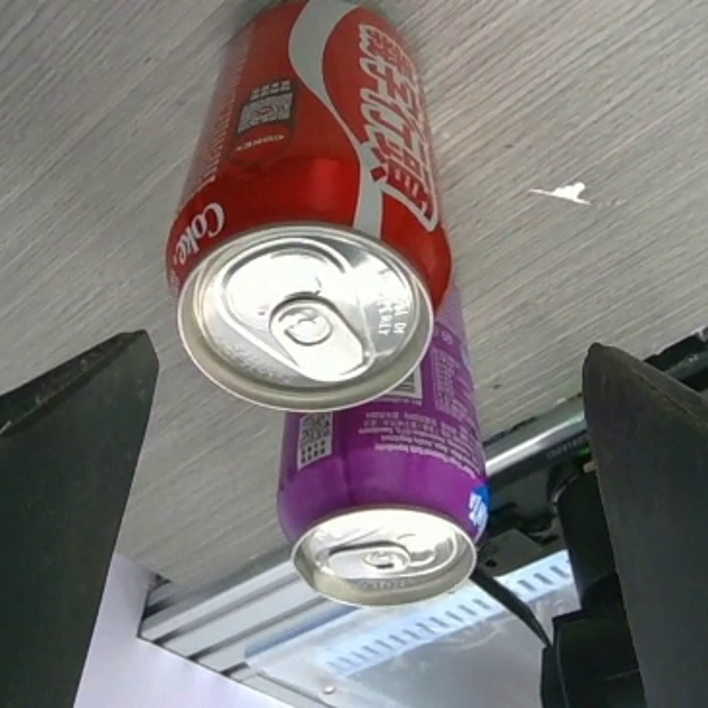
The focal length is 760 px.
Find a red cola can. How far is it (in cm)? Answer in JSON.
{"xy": [306, 248], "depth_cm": 15.2}
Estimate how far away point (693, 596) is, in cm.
9.7
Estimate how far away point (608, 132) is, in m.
0.266
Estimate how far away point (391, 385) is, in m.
0.176
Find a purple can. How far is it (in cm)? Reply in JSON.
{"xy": [383, 494], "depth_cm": 21.0}
